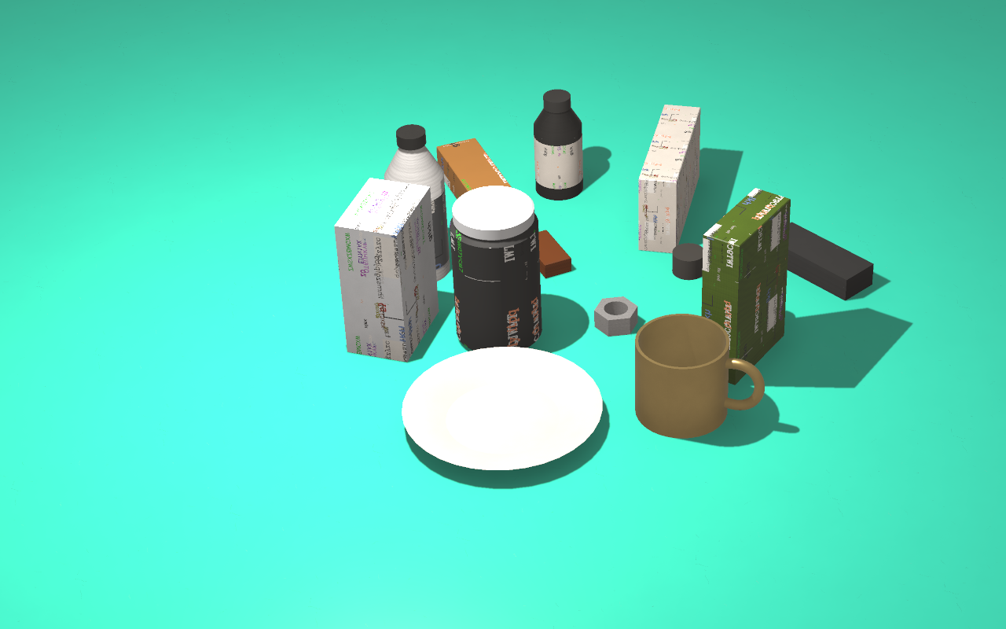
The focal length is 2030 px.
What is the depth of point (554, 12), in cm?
262.4
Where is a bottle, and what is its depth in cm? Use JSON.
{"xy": [558, 148], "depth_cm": 221.2}
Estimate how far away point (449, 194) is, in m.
2.270
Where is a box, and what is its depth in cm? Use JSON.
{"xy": [669, 178], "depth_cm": 210.8}
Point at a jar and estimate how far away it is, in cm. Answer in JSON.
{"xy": [496, 268], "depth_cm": 195.0}
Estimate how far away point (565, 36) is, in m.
2.568
